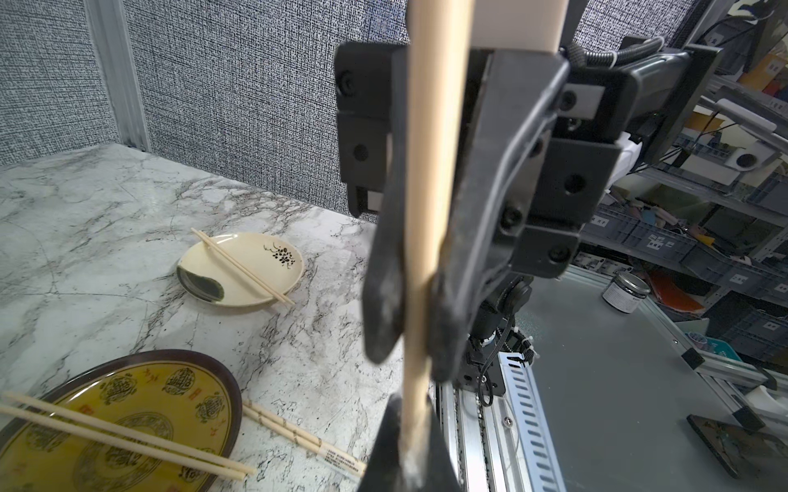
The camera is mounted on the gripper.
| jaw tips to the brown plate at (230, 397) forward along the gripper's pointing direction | 4 inches |
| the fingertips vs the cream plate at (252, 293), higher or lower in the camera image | lower |
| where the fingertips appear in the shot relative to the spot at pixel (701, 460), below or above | above |
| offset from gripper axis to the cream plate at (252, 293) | left: 8 inches; down: 5 inches |
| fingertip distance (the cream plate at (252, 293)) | 13 inches |
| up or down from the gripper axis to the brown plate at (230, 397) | down |
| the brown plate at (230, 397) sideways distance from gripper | left: 6 inches |
